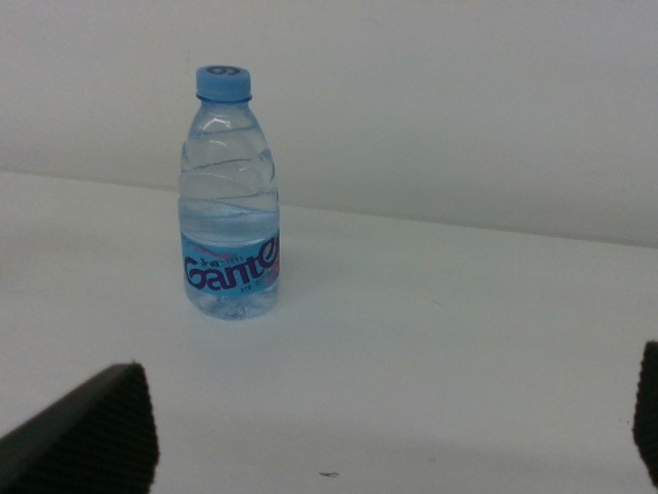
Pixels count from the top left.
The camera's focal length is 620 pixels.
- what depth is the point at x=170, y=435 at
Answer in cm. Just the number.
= 34.3
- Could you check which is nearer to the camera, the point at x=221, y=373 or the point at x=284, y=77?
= point at x=221, y=373
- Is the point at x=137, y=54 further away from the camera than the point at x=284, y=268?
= yes
